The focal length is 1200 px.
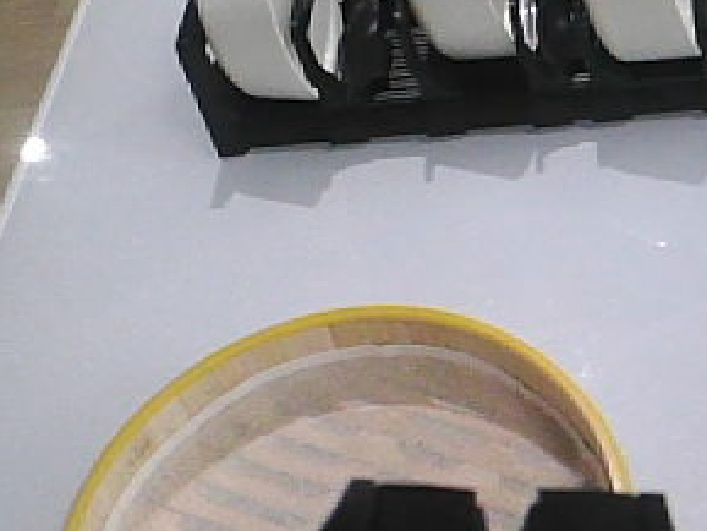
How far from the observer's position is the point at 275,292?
2.073ft

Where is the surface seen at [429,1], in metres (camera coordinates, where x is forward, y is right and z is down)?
(0.638, 0.040, -0.139)

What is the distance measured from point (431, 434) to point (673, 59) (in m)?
0.269

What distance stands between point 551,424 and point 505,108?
23.4 cm

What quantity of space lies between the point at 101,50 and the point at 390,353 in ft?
1.228

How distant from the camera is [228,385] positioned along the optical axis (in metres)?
0.531

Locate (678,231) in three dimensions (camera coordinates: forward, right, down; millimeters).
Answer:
(597, 165, -18)

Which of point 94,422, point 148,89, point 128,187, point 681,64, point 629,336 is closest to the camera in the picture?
point 629,336

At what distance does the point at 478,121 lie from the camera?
677mm

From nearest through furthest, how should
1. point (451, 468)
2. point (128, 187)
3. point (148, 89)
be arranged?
point (451, 468) < point (128, 187) < point (148, 89)

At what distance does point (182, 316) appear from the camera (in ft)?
2.081

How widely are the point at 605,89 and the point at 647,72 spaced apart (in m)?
0.025

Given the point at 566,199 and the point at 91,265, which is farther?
the point at 91,265

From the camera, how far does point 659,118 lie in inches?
25.88

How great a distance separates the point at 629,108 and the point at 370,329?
22.8 centimetres

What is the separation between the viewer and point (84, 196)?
2.345 ft

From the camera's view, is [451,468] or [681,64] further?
[681,64]

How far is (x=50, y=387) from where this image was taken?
0.621 metres

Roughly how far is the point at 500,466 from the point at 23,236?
334 millimetres

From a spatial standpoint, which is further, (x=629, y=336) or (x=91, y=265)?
(x=91, y=265)

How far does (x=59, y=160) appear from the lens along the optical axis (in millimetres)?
744

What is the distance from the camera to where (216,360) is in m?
0.523

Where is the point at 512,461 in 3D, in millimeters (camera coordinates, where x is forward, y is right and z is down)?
(496, 66, 82)
